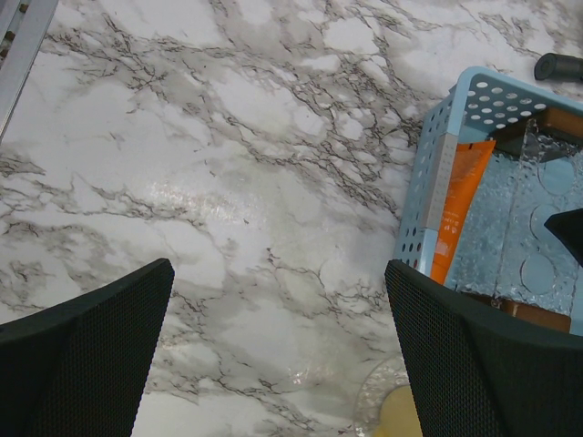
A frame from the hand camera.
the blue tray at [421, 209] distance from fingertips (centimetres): 19.6
